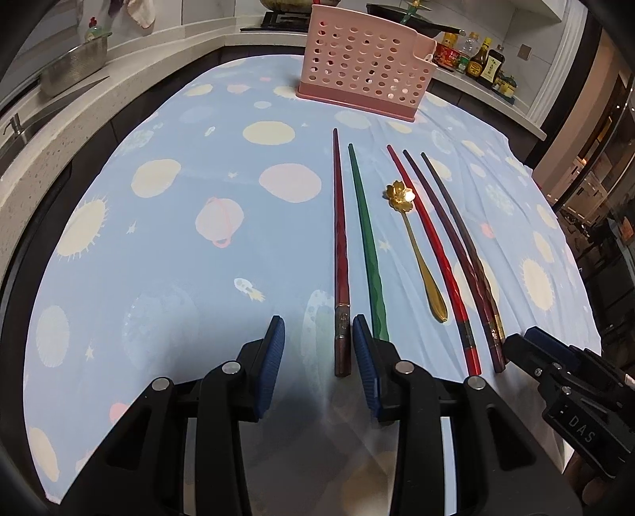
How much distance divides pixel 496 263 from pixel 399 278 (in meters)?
0.114

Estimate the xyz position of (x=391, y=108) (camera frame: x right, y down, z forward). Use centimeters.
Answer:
(10.9, -22.0, 30.1)

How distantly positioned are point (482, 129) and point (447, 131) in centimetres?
19.1

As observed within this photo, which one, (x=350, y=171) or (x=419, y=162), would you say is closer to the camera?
(x=350, y=171)

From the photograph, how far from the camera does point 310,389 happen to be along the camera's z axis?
0.363ft

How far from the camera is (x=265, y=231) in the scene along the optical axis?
0.516 ft

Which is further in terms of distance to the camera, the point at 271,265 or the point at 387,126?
the point at 387,126

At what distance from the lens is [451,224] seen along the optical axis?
194 mm

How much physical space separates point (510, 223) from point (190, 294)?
1.067ft

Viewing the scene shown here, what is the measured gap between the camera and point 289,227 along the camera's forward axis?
0.162 m

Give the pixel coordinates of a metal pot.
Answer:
(74, 66)

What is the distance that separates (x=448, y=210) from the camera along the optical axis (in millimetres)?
206

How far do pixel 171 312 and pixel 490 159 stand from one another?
47.0 cm

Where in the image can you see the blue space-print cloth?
(179, 238)

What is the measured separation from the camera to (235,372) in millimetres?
74

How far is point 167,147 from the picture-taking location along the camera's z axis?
0.636ft

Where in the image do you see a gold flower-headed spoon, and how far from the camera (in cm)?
(415, 242), 17.5 cm

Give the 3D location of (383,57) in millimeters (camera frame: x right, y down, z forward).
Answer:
(86, -262, 231)

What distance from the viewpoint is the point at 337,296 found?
14.1cm

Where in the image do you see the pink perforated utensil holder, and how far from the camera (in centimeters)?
[359,66], 24.6 centimeters
